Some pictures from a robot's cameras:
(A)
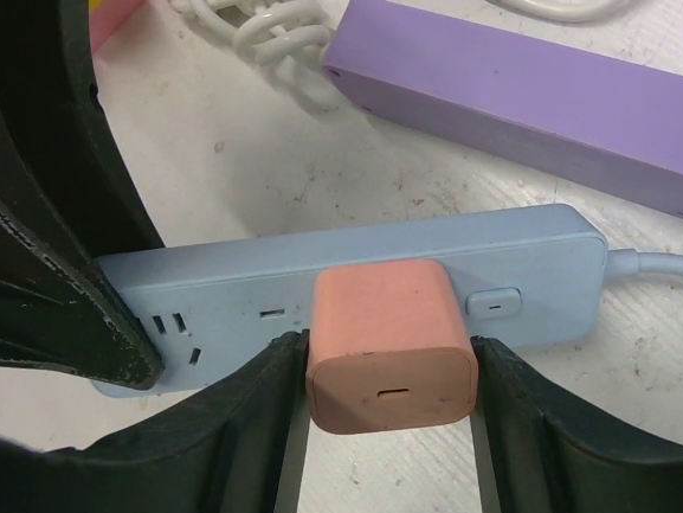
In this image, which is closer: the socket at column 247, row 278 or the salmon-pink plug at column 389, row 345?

salmon-pink plug

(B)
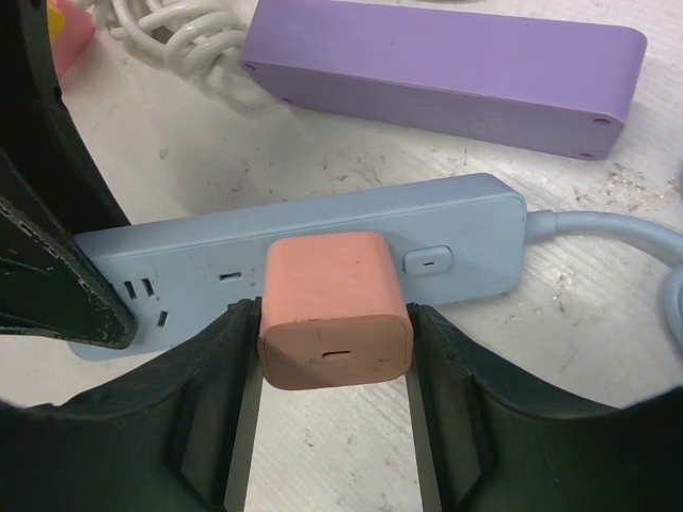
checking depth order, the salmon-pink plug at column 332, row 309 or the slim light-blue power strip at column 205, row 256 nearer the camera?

salmon-pink plug

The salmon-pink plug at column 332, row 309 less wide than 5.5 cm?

yes

